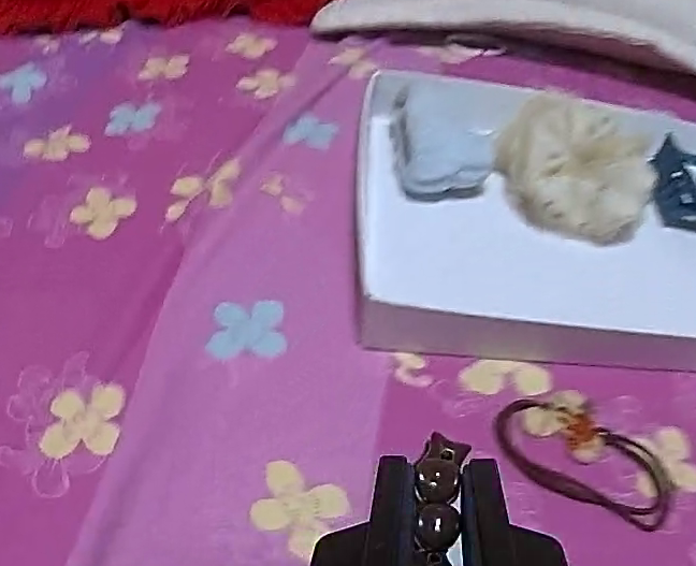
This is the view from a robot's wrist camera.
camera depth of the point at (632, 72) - 0.56 m.
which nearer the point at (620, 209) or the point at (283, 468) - The point at (283, 468).
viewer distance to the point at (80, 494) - 0.23 m.
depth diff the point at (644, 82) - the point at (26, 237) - 0.22 m.
